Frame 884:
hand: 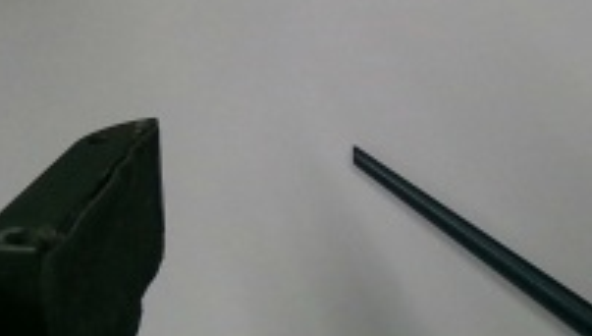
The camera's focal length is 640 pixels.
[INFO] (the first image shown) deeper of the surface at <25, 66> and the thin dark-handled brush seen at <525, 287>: the surface at <25, 66>
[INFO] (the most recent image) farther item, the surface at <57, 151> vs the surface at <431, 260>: the surface at <57, 151>
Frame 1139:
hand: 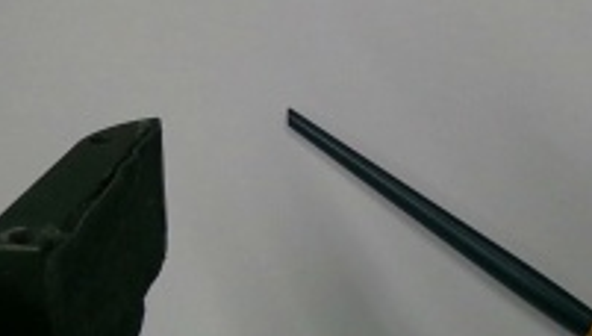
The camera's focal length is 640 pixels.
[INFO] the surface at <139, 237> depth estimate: 85 mm
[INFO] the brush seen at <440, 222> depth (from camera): 180 mm
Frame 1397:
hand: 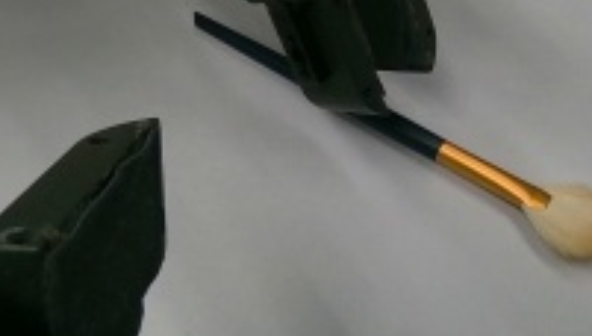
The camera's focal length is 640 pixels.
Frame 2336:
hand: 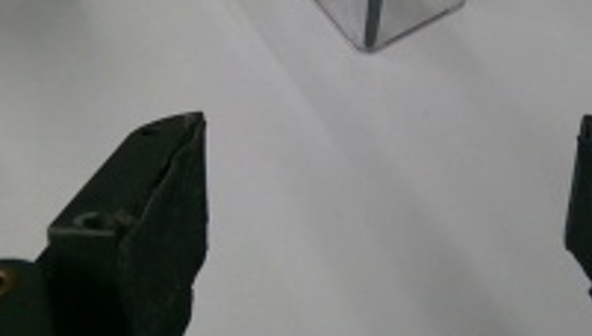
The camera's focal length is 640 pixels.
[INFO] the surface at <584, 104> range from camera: 251 mm
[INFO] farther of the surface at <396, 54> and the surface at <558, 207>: the surface at <396, 54>
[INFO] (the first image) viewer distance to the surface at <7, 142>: 234 mm
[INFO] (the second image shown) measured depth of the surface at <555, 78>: 206 mm
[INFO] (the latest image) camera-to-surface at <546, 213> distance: 230 mm
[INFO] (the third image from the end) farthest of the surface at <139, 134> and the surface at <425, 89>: the surface at <425, 89>
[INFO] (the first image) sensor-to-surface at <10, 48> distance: 262 mm
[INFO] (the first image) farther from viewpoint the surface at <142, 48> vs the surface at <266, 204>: the surface at <142, 48>
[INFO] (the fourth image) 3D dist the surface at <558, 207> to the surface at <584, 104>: 49 mm
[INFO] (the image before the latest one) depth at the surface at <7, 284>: 67 mm
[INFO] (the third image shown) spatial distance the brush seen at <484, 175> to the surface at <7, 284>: 148 mm
